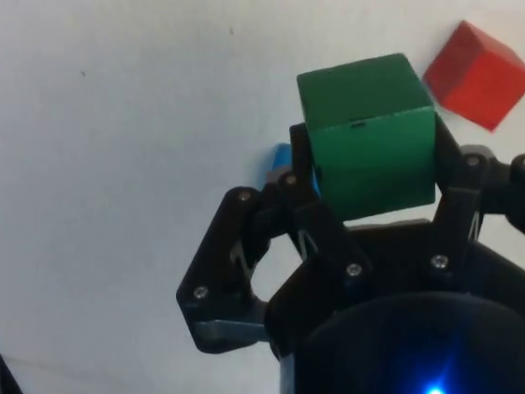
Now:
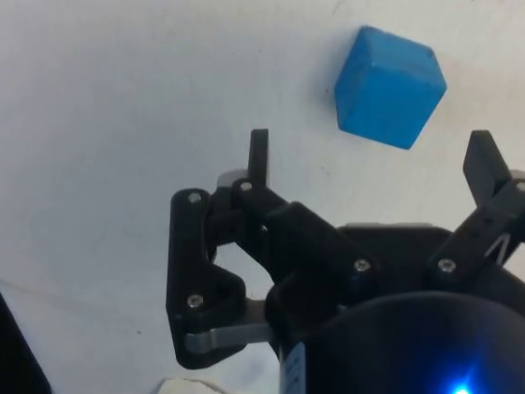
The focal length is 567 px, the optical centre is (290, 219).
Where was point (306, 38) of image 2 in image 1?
[237, 156]
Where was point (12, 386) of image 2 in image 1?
out of view
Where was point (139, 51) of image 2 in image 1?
[110, 176]
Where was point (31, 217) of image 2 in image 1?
[31, 307]
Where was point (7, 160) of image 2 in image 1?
[10, 264]
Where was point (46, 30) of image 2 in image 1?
[37, 167]
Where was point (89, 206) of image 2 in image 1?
[78, 293]
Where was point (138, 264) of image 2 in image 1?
[123, 337]
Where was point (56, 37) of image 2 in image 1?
[45, 172]
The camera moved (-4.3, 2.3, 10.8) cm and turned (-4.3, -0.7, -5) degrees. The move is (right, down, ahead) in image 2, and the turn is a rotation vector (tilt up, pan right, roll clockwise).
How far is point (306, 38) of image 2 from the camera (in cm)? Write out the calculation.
Same point in image 1: (237, 156)
Lens distortion: small
Without the rotation = (237, 156) rotated by (4.3, 0.7, 5) degrees = (251, 108)
Disparity in y = 108 - 38 = 70 px
Pixels from centre = 108 - 219 = -111 px
Depth = (focal length × move down - pixels from centre × move ahead) / disparity = (567 × 2.3 - (-111) × 10.8) / 70 = (1304.1 - (-1198.8)) / 70 = 2502.9 / 70 = 35.8 cm
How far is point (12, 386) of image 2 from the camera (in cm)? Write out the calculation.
Same point in image 1: out of view, so can't triangulate
Depth ≈ 60.7 cm
